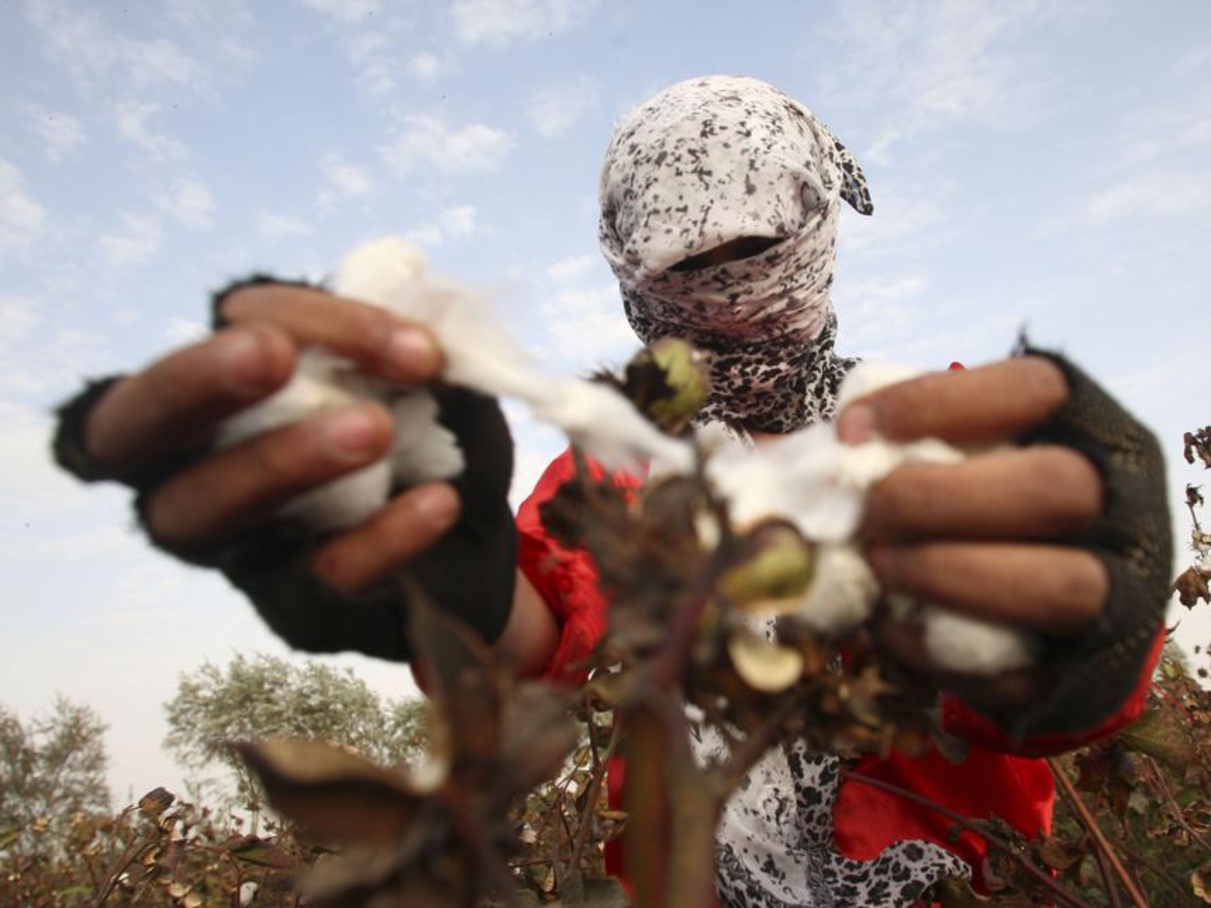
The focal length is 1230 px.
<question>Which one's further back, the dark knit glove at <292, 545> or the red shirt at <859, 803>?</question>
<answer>the red shirt</answer>
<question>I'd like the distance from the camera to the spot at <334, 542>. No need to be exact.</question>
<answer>0.38 m</answer>
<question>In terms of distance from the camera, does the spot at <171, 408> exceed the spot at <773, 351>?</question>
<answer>no</answer>
